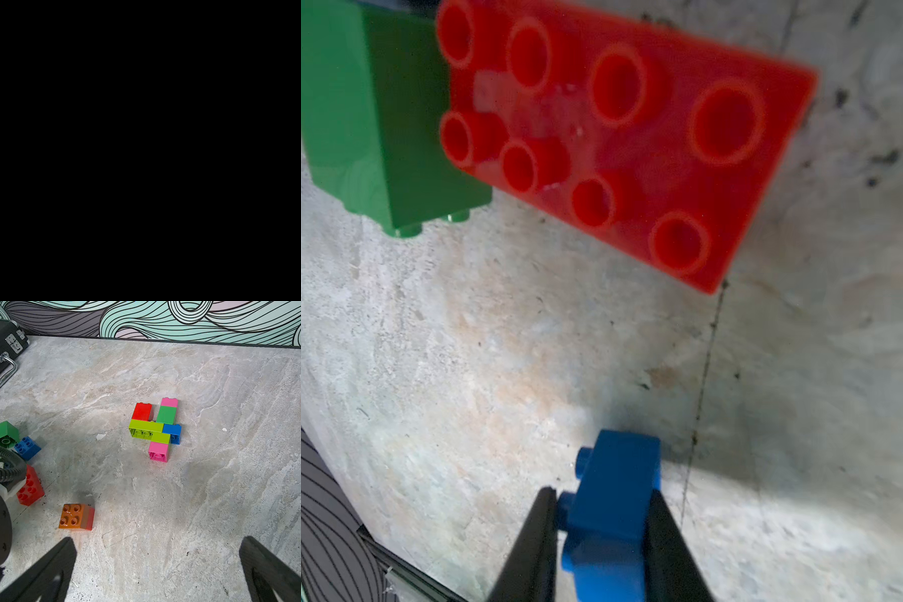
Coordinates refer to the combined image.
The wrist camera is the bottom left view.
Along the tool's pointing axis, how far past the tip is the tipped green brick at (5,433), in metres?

Around 0.251 m forward.

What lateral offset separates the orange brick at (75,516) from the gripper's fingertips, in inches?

Should be 4.4 in to the left.

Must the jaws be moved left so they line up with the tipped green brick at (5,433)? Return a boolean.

true

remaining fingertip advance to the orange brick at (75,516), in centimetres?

11.0 cm along the approach axis.

